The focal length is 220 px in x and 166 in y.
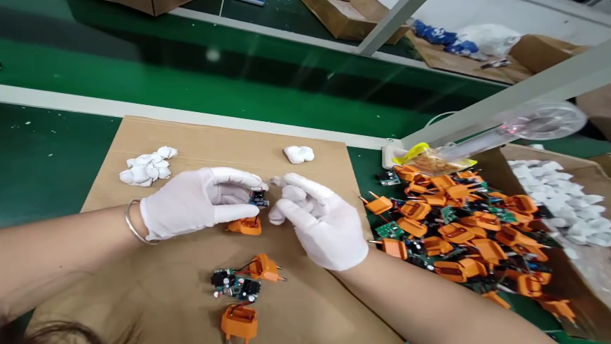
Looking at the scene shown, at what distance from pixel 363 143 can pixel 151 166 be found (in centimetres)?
38.2

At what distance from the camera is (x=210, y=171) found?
20.6 centimetres

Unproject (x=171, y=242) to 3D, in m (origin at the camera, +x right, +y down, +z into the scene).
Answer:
(-0.156, 0.112, 0.239)

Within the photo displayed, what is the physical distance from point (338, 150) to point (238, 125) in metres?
0.191

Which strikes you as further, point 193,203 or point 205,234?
point 205,234

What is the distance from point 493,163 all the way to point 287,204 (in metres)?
0.492

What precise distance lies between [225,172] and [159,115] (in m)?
0.197

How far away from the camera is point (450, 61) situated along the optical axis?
3.076 feet

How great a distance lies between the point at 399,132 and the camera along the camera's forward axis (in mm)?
555

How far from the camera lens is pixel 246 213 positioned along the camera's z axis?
226mm

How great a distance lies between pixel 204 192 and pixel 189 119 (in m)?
0.188

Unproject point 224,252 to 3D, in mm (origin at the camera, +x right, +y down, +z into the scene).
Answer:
(-96, 128, 259)

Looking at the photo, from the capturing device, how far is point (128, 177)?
221 mm

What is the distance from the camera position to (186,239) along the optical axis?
0.250 m

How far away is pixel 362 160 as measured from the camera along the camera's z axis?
0.451m

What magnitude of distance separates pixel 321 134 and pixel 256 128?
123 millimetres

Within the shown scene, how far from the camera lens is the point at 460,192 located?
0.380 m

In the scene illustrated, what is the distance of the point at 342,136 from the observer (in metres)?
0.452

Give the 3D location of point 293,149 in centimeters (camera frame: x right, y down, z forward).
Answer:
(-2.1, -4.6, 35.8)
